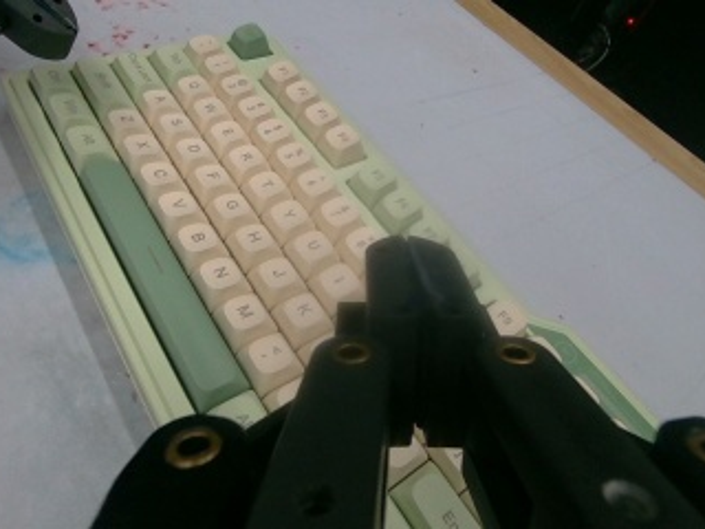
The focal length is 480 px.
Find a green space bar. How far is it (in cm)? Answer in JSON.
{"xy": [214, 380], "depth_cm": 15.4}
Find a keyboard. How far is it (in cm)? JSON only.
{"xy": [225, 192], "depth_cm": 20.4}
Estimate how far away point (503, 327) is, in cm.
18.4
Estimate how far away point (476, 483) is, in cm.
7.4
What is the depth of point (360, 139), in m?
0.232
